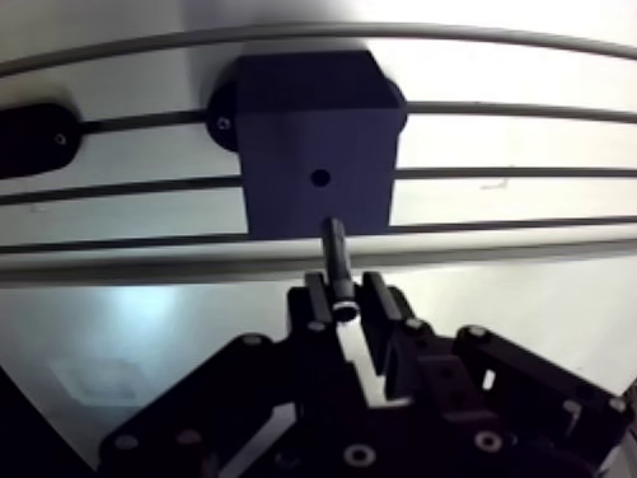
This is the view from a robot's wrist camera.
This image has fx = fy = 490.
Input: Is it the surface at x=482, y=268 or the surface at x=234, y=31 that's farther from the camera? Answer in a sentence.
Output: The surface at x=482, y=268 sits farther back.
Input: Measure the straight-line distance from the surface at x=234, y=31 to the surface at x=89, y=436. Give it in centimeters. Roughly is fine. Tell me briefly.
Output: ~53 cm
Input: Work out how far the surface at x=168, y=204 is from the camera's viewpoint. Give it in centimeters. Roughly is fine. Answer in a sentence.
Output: I'd estimate 32 cm.
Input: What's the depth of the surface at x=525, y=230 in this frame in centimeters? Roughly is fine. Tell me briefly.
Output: Around 37 cm.
